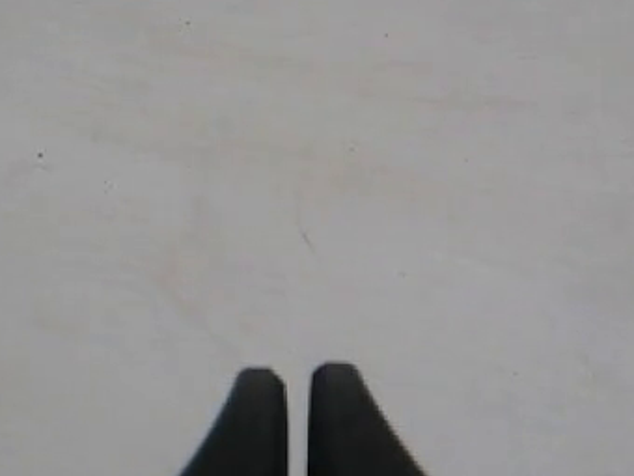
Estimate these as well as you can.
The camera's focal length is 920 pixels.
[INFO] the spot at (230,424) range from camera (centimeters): 9.9
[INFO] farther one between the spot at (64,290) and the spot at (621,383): spot at (64,290)
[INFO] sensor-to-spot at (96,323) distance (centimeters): 30.4
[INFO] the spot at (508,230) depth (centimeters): 28.2
